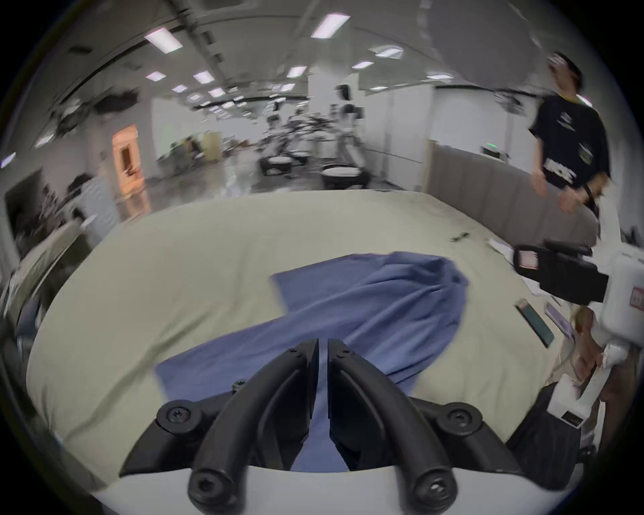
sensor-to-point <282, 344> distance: 0.263 meters
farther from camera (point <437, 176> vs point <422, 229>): point <437, 176>
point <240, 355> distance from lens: 0.242 meters
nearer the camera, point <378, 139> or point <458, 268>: point <458, 268>
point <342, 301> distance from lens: 0.329 meters
